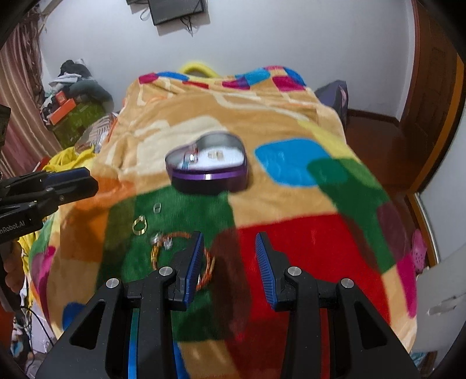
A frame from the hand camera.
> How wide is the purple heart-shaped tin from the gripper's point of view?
around 9.2 centimetres
